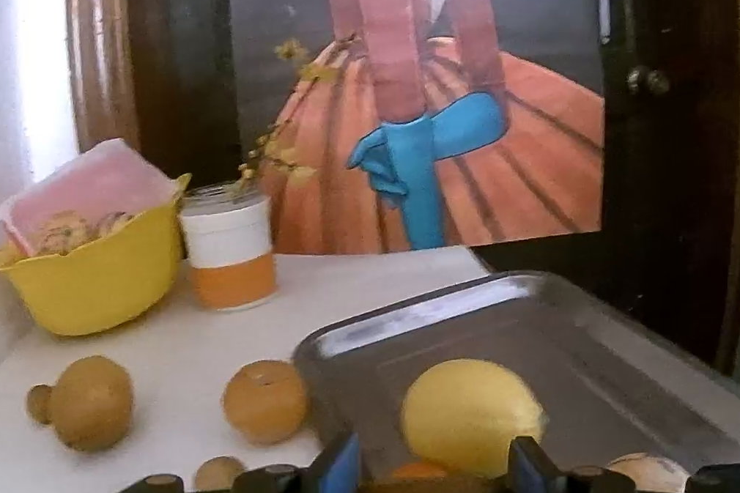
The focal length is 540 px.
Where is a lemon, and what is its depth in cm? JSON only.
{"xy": [464, 411], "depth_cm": 23.0}
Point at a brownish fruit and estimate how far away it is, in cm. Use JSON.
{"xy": [264, 401], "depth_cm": 27.9}
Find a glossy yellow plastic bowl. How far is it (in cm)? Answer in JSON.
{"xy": [93, 288], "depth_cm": 39.4}
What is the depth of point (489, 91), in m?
0.810
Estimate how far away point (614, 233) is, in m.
0.966
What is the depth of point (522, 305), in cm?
40.6
